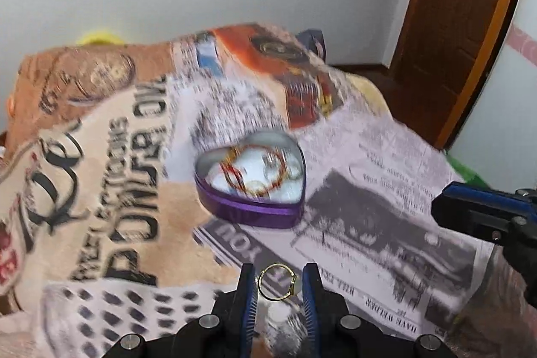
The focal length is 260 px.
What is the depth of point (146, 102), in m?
0.270
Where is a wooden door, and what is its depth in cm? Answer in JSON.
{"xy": [451, 17], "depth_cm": 115.2}
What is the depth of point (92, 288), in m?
0.128
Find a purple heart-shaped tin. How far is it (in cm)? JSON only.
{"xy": [253, 211], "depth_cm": 20.9}
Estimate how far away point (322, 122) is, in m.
0.326
